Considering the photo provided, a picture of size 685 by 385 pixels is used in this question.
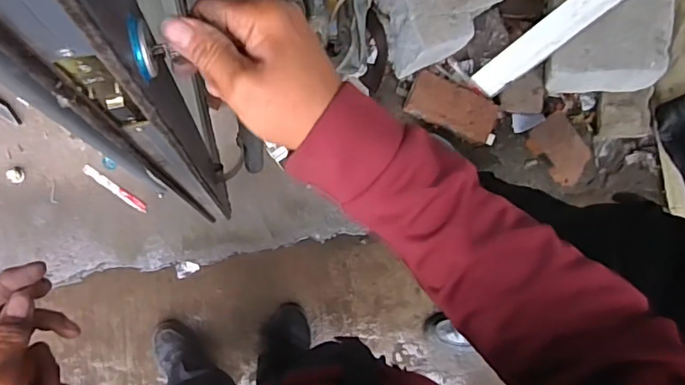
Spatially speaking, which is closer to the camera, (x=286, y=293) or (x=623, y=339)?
(x=623, y=339)

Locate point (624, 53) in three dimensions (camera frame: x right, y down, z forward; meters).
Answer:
(0.567, -0.279, 1.124)

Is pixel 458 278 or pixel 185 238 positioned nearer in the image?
pixel 458 278

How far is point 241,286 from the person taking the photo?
3.957ft

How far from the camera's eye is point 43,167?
1.091 meters

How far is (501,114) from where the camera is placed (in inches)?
51.84

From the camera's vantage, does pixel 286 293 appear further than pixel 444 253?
Yes

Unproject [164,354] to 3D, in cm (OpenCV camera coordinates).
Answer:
(-37.6, 34.1, 109.5)

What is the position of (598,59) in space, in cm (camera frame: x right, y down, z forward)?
(52.6, -27.3, 114.5)

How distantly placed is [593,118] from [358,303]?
2.349 feet

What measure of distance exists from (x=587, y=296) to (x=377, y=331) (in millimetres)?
947

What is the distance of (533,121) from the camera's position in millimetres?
1306

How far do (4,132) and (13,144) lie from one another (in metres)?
0.028

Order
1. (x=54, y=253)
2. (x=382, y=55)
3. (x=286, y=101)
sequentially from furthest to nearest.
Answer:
(x=382, y=55), (x=54, y=253), (x=286, y=101)

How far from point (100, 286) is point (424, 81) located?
87.0 cm

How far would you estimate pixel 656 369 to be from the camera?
28.9 centimetres

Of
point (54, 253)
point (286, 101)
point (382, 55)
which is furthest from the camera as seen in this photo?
point (382, 55)

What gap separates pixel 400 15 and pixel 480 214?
0.937 metres

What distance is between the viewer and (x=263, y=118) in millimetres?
301

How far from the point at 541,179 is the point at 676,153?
28.1 cm

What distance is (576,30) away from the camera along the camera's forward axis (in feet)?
3.701

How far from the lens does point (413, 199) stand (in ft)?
1.058

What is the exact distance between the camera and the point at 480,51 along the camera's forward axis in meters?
1.295
